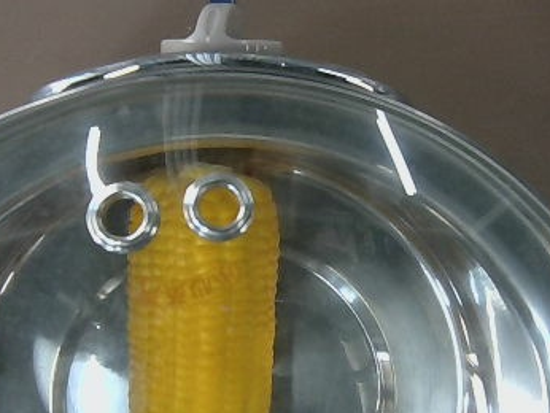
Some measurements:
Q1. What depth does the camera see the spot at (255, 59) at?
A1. about 18.9 cm

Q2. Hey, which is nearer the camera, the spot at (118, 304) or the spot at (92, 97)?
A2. the spot at (92, 97)

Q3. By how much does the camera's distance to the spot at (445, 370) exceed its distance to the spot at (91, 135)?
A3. about 7.4 cm

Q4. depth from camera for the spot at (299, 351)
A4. about 29.7 cm

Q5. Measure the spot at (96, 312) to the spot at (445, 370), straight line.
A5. about 13.3 cm

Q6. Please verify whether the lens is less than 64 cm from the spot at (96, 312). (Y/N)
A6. Y

